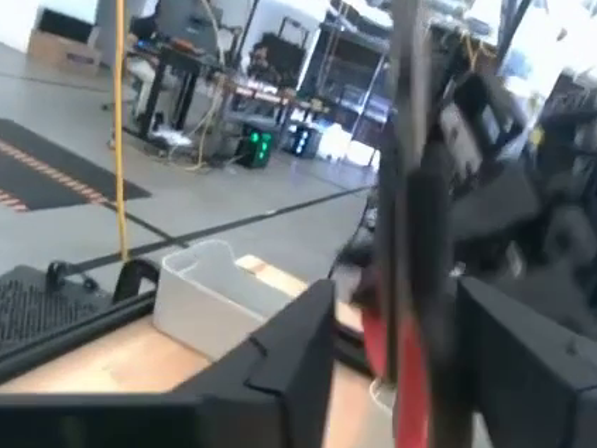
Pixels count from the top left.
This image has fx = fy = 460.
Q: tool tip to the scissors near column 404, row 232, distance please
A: 2 cm
